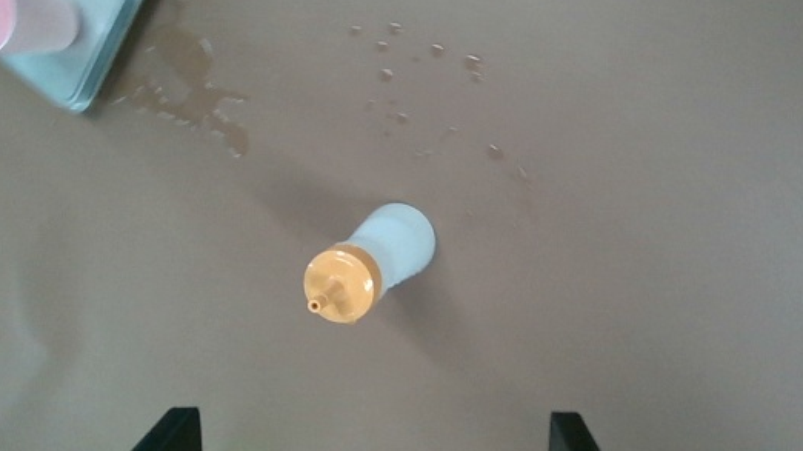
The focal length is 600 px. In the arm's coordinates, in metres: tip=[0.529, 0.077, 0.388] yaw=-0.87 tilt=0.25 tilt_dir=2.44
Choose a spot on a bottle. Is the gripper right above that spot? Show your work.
Bottle: at (393, 243)
Where the gripper would land: (507, 206)
Offset right in the image: about -0.082 m
Offset up in the image: about -0.018 m
Image right, in the arm's axes = (cos(yaw), sin(yaw)) = (cos(-0.87), sin(-0.87)) = (0.645, -0.764)
Image up, in the arm's axes = (-sin(yaw), cos(yaw)) = (0.764, 0.645)
Move = offset right * image right + offset up * image up = -0.082 * (0.645, -0.764) + (-0.018) * (0.764, 0.645) = (-0.067, 0.051) m
Goal = tip + move = (0.529, 0.077) + (-0.067, 0.051) = (0.462, 0.128) m
Length of the move = sqrt((-0.067)^2 + 0.051^2) = 0.084 m
Lined up (within 0.02 m)? 0.084 >= 0.02, so no
